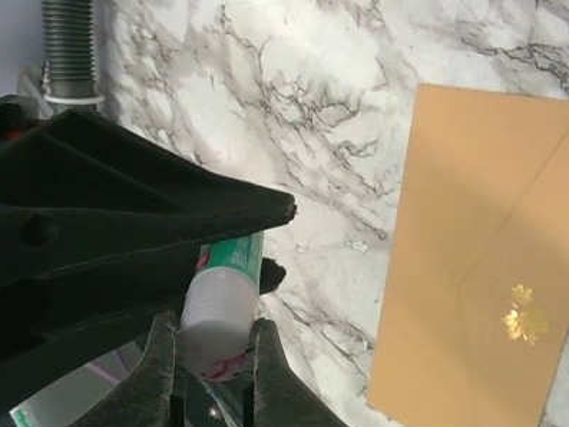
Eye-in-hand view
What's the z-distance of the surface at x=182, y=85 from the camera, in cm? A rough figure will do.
About 48 cm from the camera.
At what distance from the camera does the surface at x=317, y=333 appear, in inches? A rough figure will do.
Roughly 17 in.
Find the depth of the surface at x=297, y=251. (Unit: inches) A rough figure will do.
Looks like 17 in.
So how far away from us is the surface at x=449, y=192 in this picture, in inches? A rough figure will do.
Around 13 in.
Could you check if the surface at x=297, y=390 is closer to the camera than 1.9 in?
No.
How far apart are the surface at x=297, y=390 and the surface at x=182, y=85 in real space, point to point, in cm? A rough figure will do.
Close to 43 cm.
